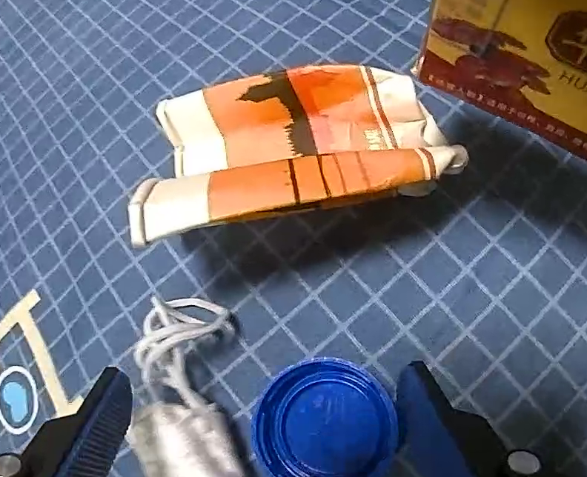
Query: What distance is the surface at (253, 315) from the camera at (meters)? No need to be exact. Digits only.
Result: 0.14
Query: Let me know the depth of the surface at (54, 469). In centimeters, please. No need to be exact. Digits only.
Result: 7
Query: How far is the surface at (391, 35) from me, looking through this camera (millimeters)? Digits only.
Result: 163
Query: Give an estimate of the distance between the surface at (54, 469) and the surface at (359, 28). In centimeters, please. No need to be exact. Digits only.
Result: 18
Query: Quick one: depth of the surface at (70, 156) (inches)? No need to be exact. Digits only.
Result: 7
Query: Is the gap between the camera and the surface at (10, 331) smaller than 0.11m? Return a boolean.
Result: false
